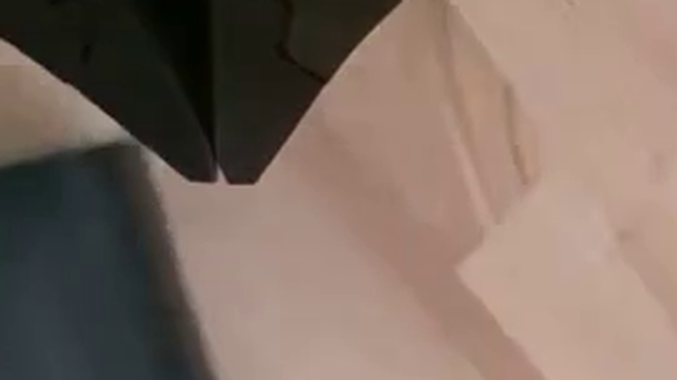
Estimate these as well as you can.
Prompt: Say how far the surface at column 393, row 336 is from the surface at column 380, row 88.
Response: about 6.7 cm

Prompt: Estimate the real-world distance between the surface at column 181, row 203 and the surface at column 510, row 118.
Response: about 9.7 cm

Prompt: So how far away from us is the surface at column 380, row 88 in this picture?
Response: about 21.6 cm

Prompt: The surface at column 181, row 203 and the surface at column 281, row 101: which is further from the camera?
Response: the surface at column 181, row 203

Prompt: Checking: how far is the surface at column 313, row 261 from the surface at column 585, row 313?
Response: about 9.4 cm

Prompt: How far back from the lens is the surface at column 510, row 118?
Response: about 23.4 cm

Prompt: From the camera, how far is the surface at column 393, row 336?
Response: about 22.4 cm

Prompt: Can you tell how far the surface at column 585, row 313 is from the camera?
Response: about 25.3 cm

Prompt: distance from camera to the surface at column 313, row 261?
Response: about 21.2 cm

